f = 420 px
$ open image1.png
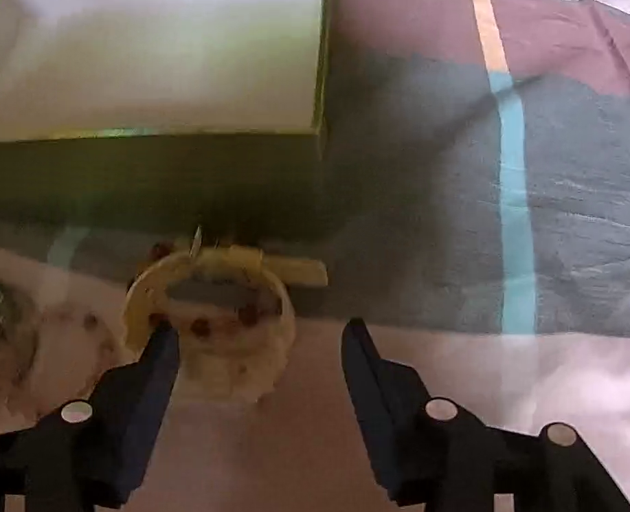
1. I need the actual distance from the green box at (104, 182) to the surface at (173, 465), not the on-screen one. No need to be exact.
about 4 in
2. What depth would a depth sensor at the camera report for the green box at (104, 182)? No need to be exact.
about 6 in
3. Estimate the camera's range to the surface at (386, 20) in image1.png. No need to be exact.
about 9 in
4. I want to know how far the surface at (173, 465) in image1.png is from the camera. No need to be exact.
about 6 in
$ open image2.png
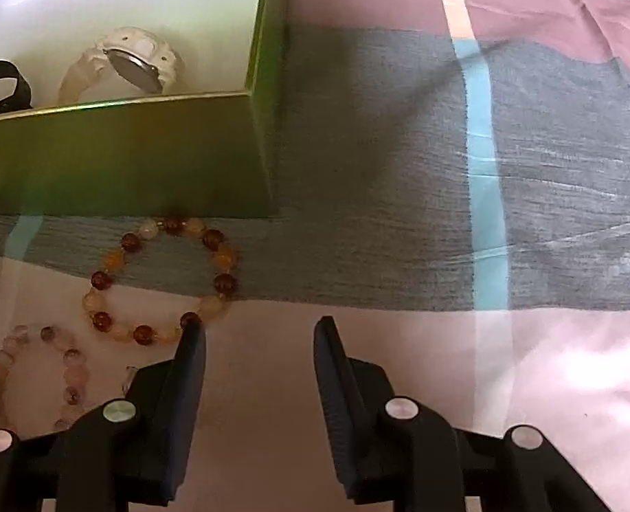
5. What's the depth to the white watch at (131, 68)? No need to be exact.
about 7 in
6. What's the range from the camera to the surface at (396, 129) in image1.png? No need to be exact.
about 8 in
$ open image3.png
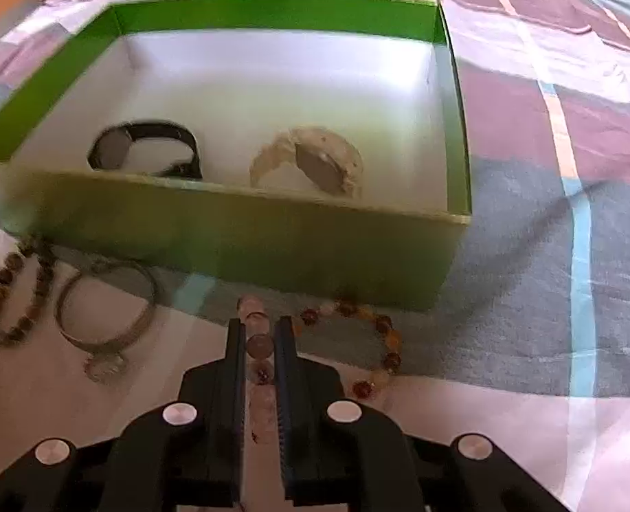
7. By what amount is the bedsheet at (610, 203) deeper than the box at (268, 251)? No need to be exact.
about 2 in
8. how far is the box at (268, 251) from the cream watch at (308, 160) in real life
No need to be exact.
about 3 in
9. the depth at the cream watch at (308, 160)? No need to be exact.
about 9 in
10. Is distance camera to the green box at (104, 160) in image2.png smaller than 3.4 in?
no
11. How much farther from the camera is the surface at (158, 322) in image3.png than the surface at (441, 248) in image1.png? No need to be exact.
1 in
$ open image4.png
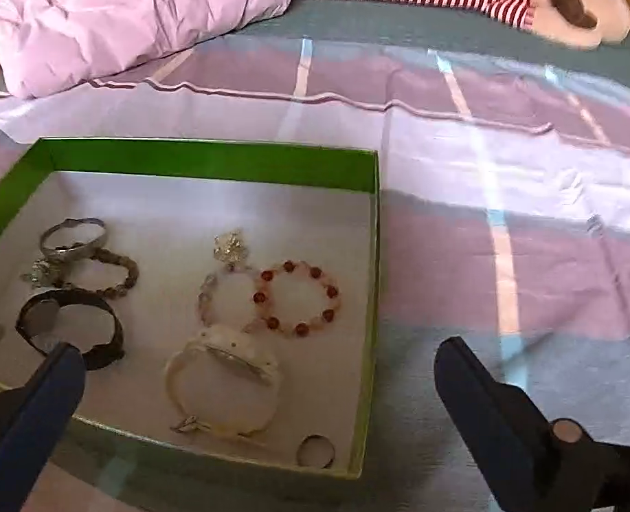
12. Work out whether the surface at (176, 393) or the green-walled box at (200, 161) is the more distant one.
the green-walled box at (200, 161)
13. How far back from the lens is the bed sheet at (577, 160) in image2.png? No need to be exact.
about 7 in
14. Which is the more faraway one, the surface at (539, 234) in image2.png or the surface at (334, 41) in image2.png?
the surface at (334, 41) in image2.png
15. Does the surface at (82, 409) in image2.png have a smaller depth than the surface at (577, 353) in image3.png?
yes
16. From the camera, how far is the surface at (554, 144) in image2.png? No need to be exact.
about 7 in
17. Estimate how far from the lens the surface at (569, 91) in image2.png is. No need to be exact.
about 8 in
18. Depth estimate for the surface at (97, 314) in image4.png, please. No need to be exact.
about 10 in
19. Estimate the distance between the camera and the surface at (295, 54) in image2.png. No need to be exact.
about 8 in
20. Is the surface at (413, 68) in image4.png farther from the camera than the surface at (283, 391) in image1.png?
yes
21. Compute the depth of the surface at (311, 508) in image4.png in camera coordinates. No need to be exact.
about 8 in
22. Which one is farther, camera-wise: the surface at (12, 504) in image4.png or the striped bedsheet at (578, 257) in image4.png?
the striped bedsheet at (578, 257) in image4.png
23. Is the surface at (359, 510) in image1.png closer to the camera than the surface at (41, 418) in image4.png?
no
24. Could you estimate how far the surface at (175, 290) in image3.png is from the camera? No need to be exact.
about 8 in
